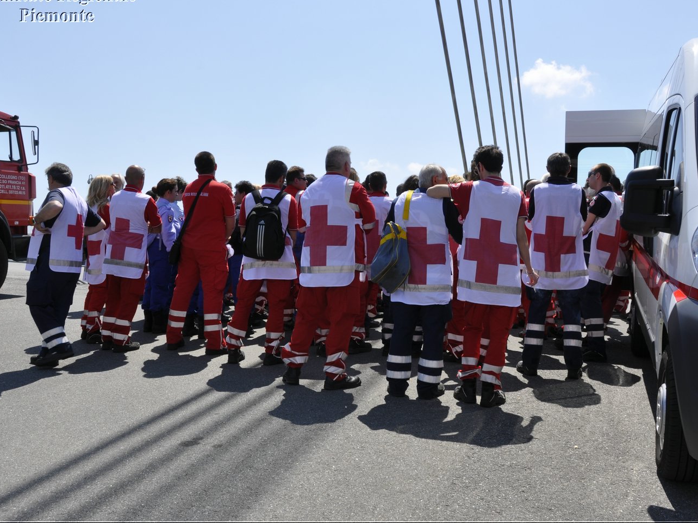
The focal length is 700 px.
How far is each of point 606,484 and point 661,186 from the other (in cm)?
161

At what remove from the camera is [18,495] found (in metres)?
3.50

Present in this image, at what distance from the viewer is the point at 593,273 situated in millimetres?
6787

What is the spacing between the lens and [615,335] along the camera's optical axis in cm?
848

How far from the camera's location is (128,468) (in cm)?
387

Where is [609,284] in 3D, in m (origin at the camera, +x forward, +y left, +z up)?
(7.32, -2.72, -0.24)

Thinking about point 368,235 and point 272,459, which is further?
point 368,235

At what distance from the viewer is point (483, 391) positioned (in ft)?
17.2

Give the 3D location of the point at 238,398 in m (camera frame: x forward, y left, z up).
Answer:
(5.43, 0.86, -1.06)

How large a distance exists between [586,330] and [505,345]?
2.59m

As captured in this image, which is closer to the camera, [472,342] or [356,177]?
[472,342]

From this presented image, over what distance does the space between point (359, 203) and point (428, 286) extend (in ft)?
2.98

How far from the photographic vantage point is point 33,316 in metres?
6.48

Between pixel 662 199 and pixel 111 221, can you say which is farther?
pixel 111 221

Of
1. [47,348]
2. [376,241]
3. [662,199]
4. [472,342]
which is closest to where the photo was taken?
[662,199]

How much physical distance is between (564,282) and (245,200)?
3.07 m

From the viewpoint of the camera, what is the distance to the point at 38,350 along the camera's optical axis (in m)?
7.37

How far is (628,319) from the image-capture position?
965 centimetres

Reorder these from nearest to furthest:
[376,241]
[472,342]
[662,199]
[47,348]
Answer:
[662,199] → [472,342] → [47,348] → [376,241]

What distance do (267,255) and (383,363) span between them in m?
1.58

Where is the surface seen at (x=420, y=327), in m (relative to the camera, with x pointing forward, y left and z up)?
(7.11, -0.73, -0.67)

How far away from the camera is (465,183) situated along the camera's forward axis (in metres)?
5.29

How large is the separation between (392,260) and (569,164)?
2040mm
